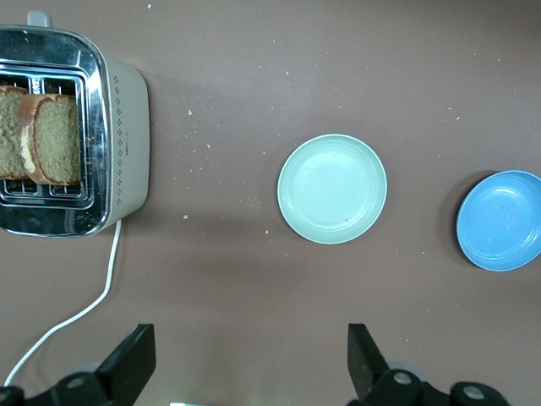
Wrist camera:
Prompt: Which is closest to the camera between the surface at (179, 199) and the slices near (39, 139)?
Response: slices near (39, 139)

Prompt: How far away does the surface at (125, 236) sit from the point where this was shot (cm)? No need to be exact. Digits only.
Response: 60

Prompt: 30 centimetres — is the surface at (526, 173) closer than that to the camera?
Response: no

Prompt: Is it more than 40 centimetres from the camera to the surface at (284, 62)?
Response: yes

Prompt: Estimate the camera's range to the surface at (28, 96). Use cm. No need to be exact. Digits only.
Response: 35

